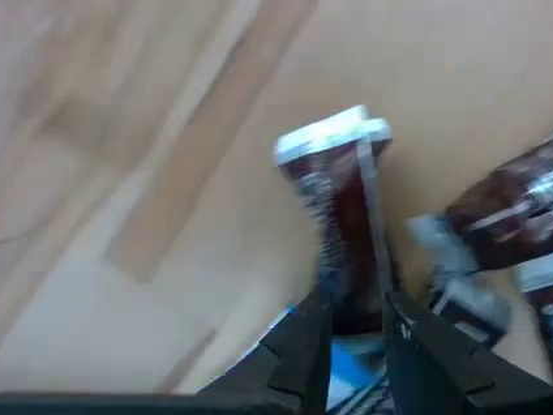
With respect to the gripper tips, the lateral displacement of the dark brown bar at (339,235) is 0.006 metres left.
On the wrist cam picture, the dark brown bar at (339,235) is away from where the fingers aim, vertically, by 0.020 metres up.
